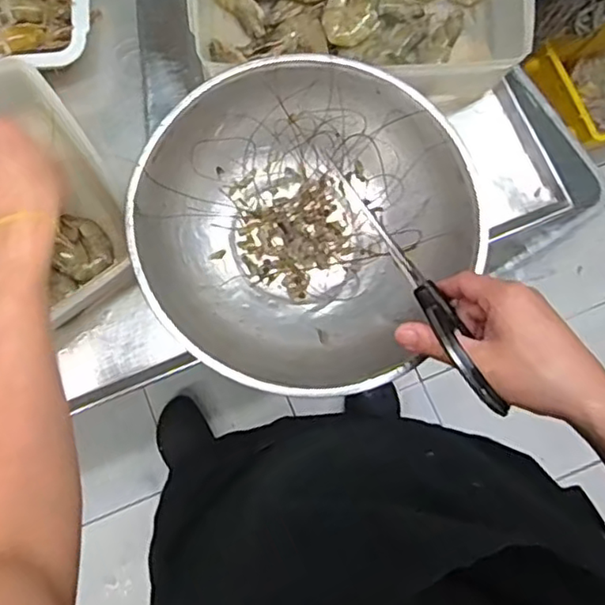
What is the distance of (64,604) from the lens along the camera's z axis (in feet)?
1.221

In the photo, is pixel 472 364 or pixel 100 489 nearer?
pixel 472 364

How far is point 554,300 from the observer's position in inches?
63.54

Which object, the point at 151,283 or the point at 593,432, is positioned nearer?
the point at 593,432

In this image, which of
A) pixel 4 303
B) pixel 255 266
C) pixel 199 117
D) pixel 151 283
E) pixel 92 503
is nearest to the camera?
pixel 4 303

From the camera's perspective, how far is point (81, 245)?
2.115 feet

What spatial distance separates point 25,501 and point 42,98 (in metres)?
0.415

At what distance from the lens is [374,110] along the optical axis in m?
0.626

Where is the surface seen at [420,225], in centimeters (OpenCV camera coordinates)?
(11.8, -8.0, 64.9)

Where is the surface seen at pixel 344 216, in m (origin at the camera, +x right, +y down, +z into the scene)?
(0.044, -0.095, 0.683)

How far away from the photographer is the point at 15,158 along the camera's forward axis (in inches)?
18.44

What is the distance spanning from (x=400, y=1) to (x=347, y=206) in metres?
0.236

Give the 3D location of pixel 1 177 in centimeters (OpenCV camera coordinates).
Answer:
(-23.6, -9.7, 46.3)

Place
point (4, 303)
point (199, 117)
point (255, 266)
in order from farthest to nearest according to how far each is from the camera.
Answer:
point (255, 266)
point (199, 117)
point (4, 303)

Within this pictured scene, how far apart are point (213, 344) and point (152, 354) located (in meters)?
0.130

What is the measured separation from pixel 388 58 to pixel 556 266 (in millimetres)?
1077

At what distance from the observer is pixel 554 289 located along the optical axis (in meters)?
1.595

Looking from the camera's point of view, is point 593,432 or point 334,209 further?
point 334,209

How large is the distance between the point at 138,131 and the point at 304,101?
0.192 m

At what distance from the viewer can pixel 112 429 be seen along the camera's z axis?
4.554 feet

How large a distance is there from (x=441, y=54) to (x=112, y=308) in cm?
45.3

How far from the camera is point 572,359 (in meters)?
0.465

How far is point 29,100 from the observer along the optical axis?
61.6cm
